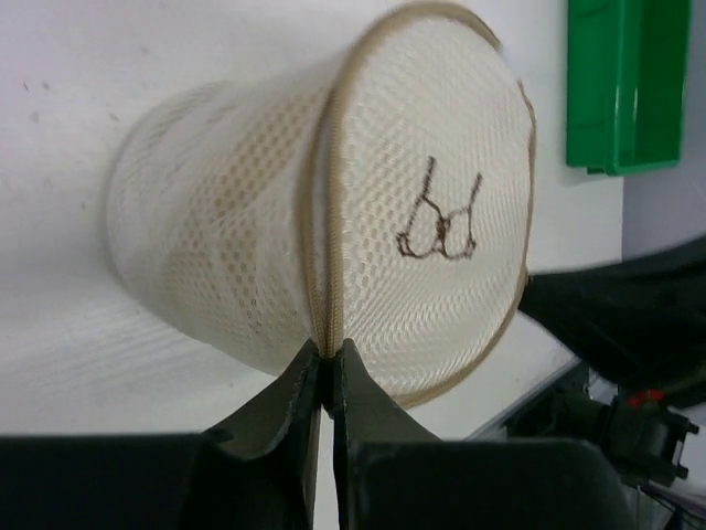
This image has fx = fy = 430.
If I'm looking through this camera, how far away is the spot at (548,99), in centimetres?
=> about 49.9 cm
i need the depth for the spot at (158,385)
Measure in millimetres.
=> about 253 mm
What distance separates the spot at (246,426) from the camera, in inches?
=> about 2.9 in
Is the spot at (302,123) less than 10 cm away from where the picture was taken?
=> nope
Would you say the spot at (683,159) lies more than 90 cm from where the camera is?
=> nope
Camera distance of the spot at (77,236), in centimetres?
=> about 22.0 cm
